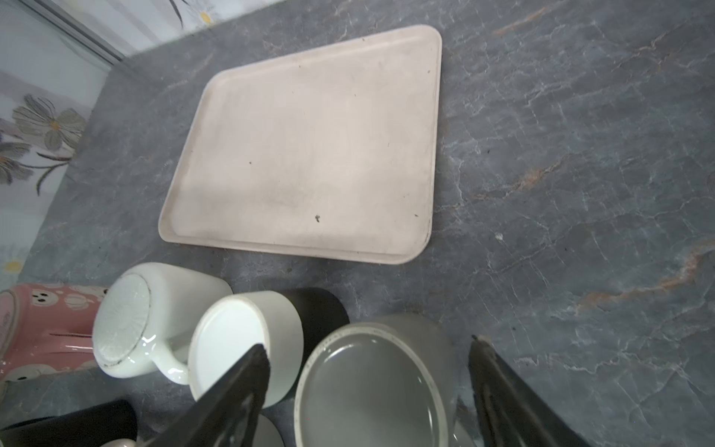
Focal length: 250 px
[request] The beige tray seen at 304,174: still ahead of the fingertips after they advance 20 cm in the direction they face?
A. No B. Yes
[reply] B
[request] Distance from the end of the fingers to the mug seen at 157,300, please.
A. 35.8 cm B. 22.8 cm
[reply] B
[request] does the gripper's pointing line pass within 4 cm of the beige tray
A. No B. Yes
[reply] A
